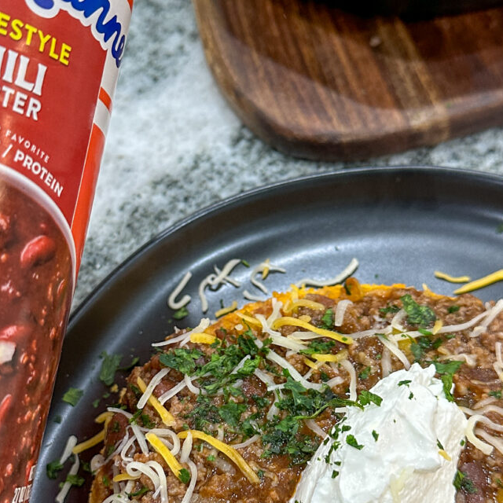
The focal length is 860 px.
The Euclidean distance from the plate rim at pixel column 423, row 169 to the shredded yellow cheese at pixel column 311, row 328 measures 0.08 m.
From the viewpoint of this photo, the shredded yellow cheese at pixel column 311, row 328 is 0.30 m away.
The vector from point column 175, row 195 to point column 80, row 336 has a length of 0.09 m.
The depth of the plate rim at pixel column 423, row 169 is 0.34 m.
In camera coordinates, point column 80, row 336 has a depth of 0.33 m.
